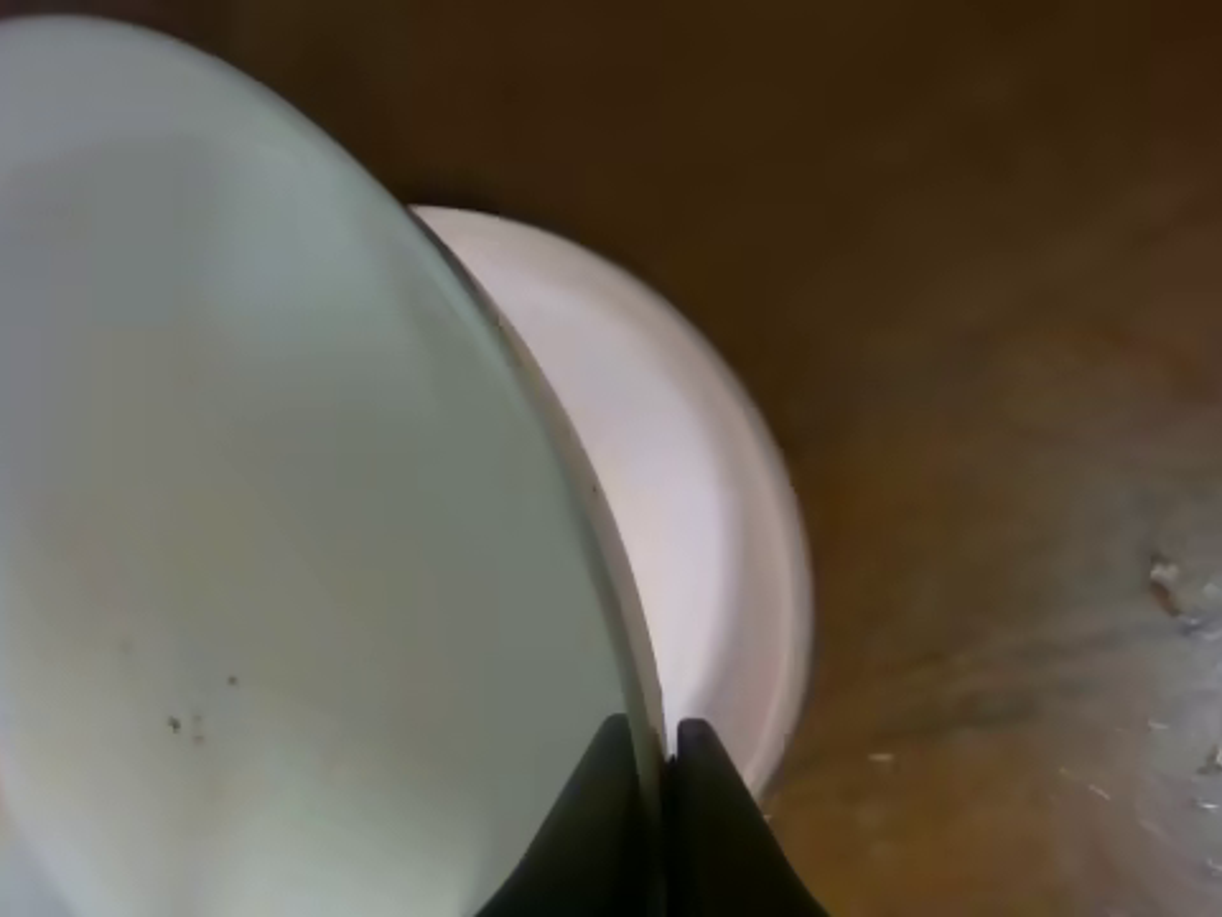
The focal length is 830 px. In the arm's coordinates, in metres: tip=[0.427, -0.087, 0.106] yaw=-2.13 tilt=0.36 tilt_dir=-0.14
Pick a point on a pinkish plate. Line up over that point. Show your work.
Pinkish plate: at (714, 561)
Going straight down, the gripper lands at: (724, 549)
Gap right in the picture ≈ -0.002 m
Gap up in the picture ≈ -0.002 m
Picture right, in the arm's axes = (cos(yaw), sin(yaw)) = (cos(-2.13), sin(-2.13)) = (-0.531, -0.848)
Picture up, in the arm's axes = (-sin(yaw), cos(yaw)) = (0.848, -0.531)
Move = gap right * picture right + gap up * picture up = -0.002 * (-0.531, -0.848) + (-0.002) * (0.848, -0.531) = (-0.001, 0.003) m
New position = tip + move = (0.427, -0.087) + (-0.001, 0.003) = (0.426, -0.084) m
Distance to move = sqrt((-0.001)^2 + 0.003^2) = 0.003 m
Lined up already (within 0.02 m)? 0.003 < 0.02, so yes
